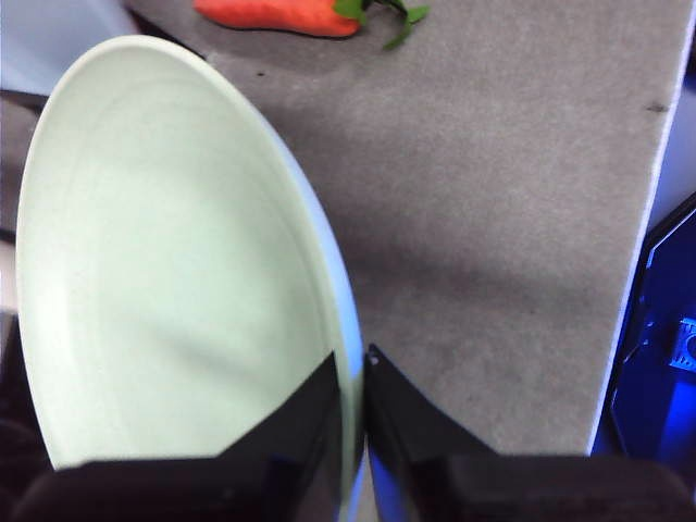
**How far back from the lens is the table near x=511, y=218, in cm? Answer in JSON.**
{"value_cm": 26.7}

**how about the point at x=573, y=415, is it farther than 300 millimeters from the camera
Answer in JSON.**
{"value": false}

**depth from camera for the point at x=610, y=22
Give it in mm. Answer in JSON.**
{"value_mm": 258}

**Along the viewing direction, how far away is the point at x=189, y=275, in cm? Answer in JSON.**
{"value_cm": 18.5}

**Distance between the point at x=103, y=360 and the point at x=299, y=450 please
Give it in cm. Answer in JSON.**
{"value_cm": 16.7}

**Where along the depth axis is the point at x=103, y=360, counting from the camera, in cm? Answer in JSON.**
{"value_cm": 21.4}

